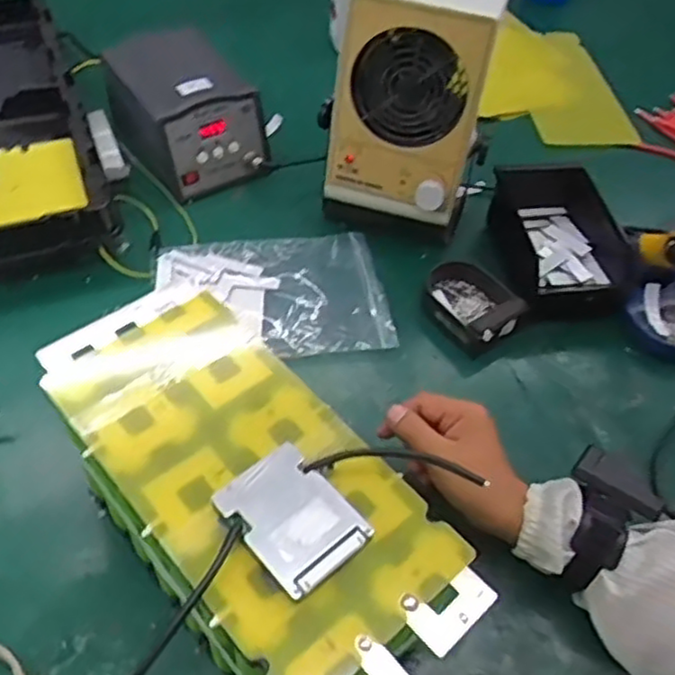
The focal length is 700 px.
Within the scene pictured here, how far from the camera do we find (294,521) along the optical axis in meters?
0.41

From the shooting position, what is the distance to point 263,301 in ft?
2.29

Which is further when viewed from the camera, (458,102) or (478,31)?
(458,102)

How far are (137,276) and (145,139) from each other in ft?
0.62

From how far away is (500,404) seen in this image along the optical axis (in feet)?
2.10

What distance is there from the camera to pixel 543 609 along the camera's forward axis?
52.8 cm

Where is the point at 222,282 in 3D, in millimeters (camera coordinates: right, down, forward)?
(-118, -57, 718)

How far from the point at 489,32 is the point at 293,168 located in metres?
0.29

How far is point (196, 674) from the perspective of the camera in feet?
1.59

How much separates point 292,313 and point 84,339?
23.9 cm

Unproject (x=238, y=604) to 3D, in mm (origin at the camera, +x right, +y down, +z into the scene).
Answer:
(-54, 147, 384)

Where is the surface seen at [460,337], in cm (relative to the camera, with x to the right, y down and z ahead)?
(12.0, 0.0, 68.2)

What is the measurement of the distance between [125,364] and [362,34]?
1.211 feet

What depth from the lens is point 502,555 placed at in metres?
0.54

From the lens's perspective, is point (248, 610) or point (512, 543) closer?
point (248, 610)

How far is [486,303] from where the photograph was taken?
2.370ft

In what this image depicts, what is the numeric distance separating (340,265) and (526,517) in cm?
35.0

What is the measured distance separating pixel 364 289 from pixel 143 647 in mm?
393

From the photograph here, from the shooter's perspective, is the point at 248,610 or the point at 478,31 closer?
the point at 248,610

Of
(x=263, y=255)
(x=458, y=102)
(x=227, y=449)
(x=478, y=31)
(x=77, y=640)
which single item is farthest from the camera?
(x=263, y=255)

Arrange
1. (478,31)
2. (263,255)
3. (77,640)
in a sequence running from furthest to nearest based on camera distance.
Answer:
(263,255)
(478,31)
(77,640)

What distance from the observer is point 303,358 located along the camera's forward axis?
66.1 cm

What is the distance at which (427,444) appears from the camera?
0.54 meters
